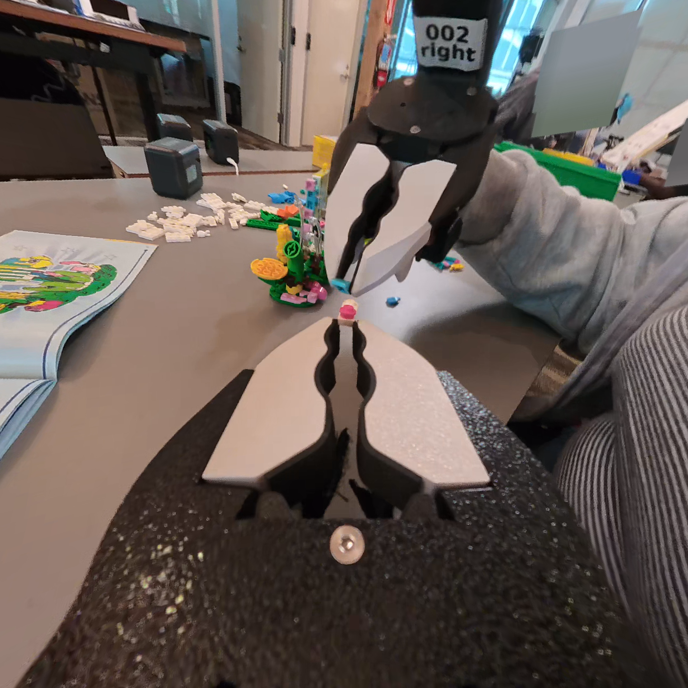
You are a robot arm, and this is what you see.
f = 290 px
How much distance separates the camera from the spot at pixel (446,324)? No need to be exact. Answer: 12 inches.
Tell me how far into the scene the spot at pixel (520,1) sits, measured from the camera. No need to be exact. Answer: 174 inches.
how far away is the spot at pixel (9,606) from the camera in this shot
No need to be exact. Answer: 4 inches.
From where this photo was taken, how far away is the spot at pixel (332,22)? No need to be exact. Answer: 147 inches.
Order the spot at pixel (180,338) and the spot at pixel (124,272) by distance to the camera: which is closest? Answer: The spot at pixel (180,338).
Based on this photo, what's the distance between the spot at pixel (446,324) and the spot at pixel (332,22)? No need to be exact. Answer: 212 inches.
